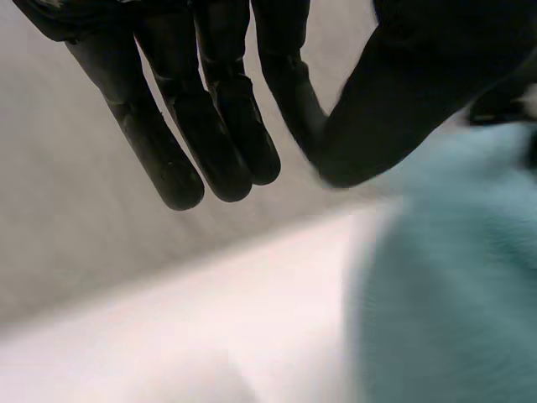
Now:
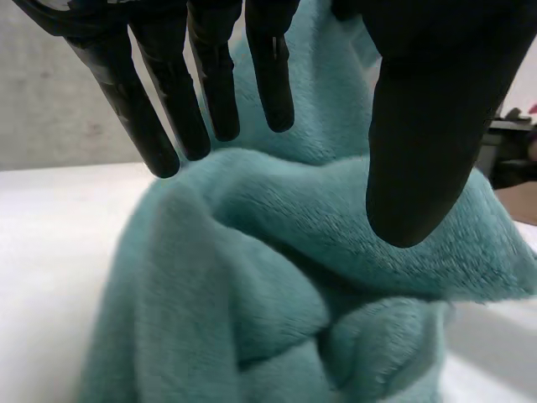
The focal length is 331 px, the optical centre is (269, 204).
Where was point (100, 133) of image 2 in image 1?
[263, 206]
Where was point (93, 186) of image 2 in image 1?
[278, 257]
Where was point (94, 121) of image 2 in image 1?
[257, 196]
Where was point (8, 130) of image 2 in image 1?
[202, 222]
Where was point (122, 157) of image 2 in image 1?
[282, 221]
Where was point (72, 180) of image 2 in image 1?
[257, 253]
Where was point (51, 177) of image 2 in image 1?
[240, 254]
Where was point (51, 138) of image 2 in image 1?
[230, 220]
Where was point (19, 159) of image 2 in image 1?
[212, 243]
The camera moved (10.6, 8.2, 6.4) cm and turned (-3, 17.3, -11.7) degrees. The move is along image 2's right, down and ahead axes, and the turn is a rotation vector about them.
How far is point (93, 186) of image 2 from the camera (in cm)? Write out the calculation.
Match in image 1: (278, 257)
Lens distortion: small
Corrected for the turn = (278, 257) rotated by (3, -17.3, 11.7) degrees = (167, 231)
Shift in x = 167 - 93 = 74 px
Pixels from centre = 167 - 269 = -102 px
Depth = (focal length * move right - pixels from centre * move ahead) / shift = (331 * 10.6 - (-102) * 6.4) / 74 = (3508.6 - (-652.8)) / 74 = 4161.4 / 74 = 56.2 cm
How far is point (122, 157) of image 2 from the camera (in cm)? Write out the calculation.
Match in image 1: (282, 221)
Lens distortion: small
Corrected for the turn = (282, 221) rotated by (3, -17.3, 11.7) degrees = (179, 196)
Shift in x = 179 - 122 = 57 px
Pixels from centre = 179 - 269 = -90 px
Depth = (focal length * move right - pixels from centre * move ahead) / shift = (331 * 10.6 - (-90) * 6.4) / 57 = (3508.6 - (-576)) / 57 = 4084.6 / 57 = 71.7 cm
